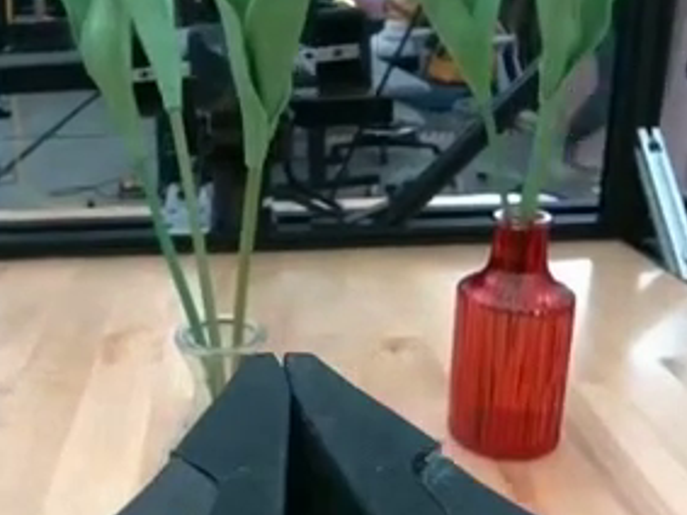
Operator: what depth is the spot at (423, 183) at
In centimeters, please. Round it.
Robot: Roughly 77 cm.
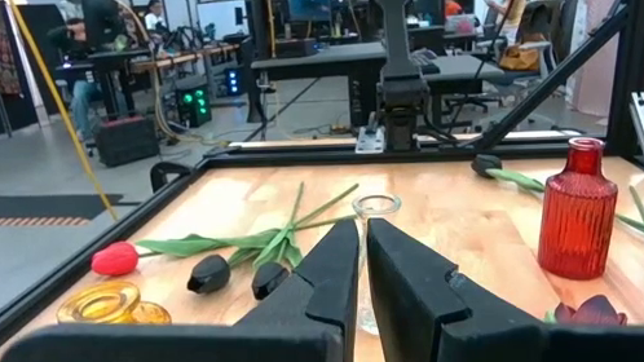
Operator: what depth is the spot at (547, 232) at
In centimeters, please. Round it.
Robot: Roughly 40 cm.
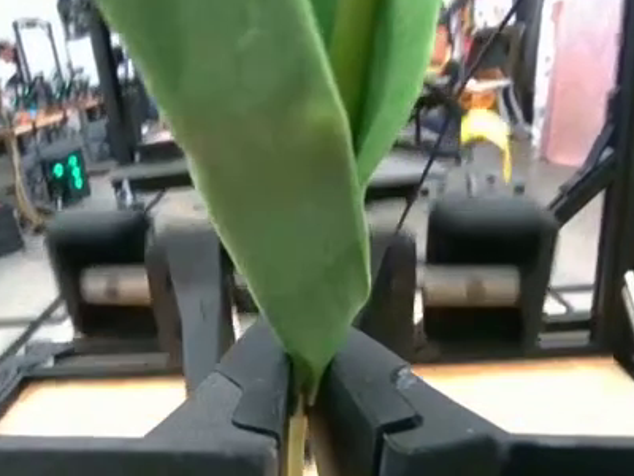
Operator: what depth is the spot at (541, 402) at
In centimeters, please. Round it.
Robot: Roughly 56 cm.
